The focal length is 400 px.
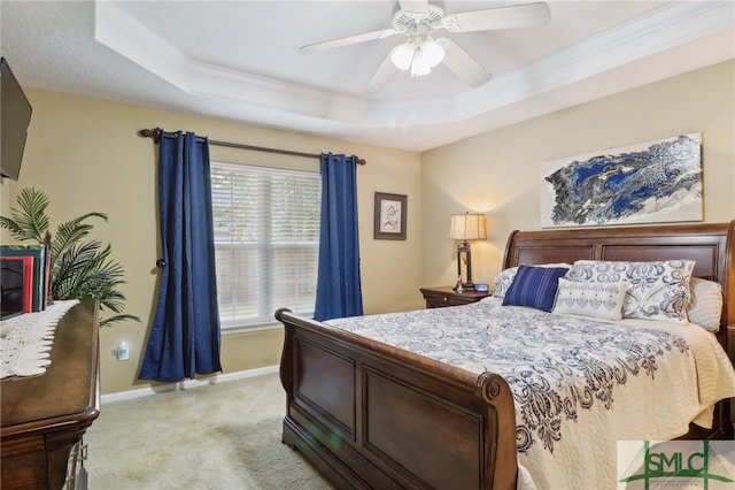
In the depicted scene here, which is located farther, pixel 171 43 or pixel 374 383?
pixel 171 43

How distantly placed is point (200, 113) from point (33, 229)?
182 centimetres

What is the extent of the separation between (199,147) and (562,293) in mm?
3250

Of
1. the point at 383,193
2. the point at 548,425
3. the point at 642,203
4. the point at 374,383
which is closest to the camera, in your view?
the point at 548,425

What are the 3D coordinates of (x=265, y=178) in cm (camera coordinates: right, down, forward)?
(-103, -67, 402)

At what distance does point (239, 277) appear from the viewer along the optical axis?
3.89 m

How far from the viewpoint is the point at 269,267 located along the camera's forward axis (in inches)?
159

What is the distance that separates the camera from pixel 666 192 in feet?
9.39

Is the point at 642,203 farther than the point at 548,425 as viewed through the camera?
Yes

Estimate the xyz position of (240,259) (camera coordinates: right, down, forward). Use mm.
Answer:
(-1248, 141, 3893)

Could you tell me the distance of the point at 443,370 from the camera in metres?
1.39

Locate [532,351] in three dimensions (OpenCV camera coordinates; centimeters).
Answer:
(75, 48, 179)

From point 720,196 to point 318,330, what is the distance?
2.79m

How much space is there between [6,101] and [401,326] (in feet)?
8.04

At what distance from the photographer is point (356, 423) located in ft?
6.43

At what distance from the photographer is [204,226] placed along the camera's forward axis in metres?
3.60

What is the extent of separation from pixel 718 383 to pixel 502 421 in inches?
72.1

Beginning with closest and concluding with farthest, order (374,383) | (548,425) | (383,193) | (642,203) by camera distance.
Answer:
(548,425)
(374,383)
(642,203)
(383,193)

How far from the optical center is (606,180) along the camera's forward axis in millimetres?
3199

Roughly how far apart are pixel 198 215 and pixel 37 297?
6.51 ft

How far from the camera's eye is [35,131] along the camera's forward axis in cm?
302

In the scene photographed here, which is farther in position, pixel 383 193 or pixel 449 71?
pixel 383 193

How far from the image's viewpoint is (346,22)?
2.56 metres
